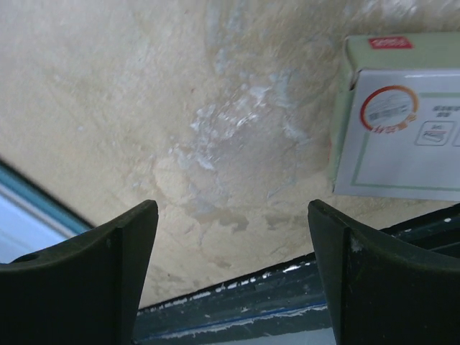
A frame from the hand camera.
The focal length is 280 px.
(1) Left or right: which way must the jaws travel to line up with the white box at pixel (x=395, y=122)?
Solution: Right
